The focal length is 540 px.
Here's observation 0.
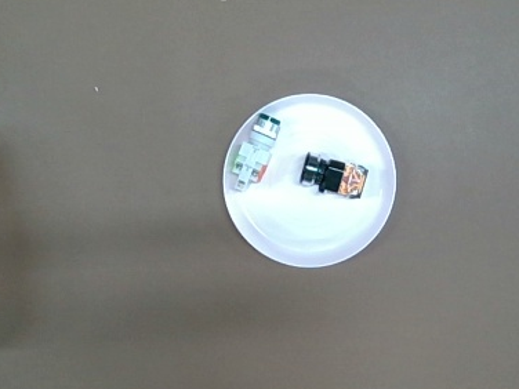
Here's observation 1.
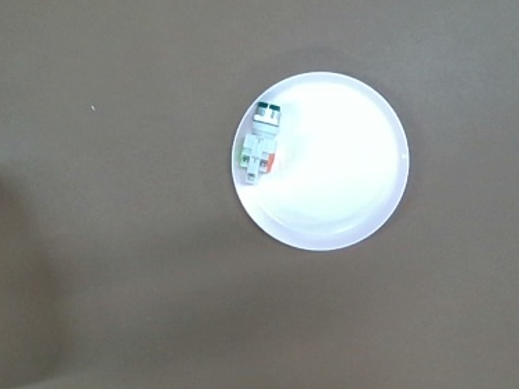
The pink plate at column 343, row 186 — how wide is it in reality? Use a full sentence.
The true width of the pink plate at column 343, row 186 is 18.4 centimetres.
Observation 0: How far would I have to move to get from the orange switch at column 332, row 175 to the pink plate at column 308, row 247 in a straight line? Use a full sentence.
A straight line from the orange switch at column 332, row 175 to the pink plate at column 308, row 247 would be 8.7 centimetres long.
